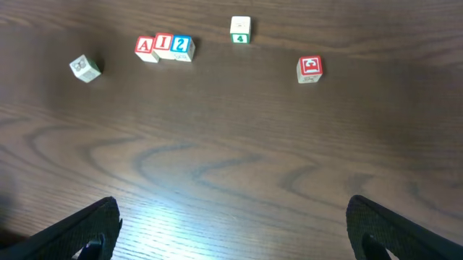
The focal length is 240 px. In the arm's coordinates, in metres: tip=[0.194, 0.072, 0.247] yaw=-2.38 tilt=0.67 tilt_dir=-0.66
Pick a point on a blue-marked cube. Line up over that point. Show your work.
Blue-marked cube: at (182, 49)
Where the gripper would land: (250, 192)
Gap right in the image ≈ -0.104 m
Gap up in the image ≈ 0.220 m
Image right, in the arm's axes = (cos(yaw), sin(yaw)) = (cos(-2.38), sin(-2.38)) = (-0.724, -0.690)
Image up, in the arm's axes = (-sin(yaw), cos(yaw)) = (0.690, -0.724)
Move = gap right × image right + gap up × image up = -0.104 × (-0.724, -0.690) + 0.220 × (0.690, -0.724) = (0.227, -0.088) m
Target = tip + move = (0.194, 0.072) + (0.227, -0.088) = (0.421, -0.016) m
Length of the move = √(0.227² + (-0.088)²) = 0.243 m
Lined up already (within 0.02 m)? 0.243 ≥ 0.02, so no
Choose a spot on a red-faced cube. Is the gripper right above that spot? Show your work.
Red-faced cube: at (143, 48)
Where the gripper would land: (250, 192)
Gap right in the image ≈ -0.170 m
Gap up in the image ≈ 0.228 m
Image right, in the arm's axes = (cos(yaw), sin(yaw)) = (cos(-2.38), sin(-2.38)) = (-0.724, -0.690)
Image up, in the arm's axes = (-sin(yaw), cos(yaw)) = (0.690, -0.724)
Move = gap right × image right + gap up × image up = -0.170 × (-0.724, -0.690) + 0.228 × (0.690, -0.724) = (0.280, -0.048) m
Target = tip + move = (0.194, 0.072) + (0.280, -0.048) = (0.474, 0.024) m
Length of the move = √(0.280² + (-0.048)²) = 0.284 m
Lined up (within 0.02 m)? 0.284 ≥ 0.02, so no
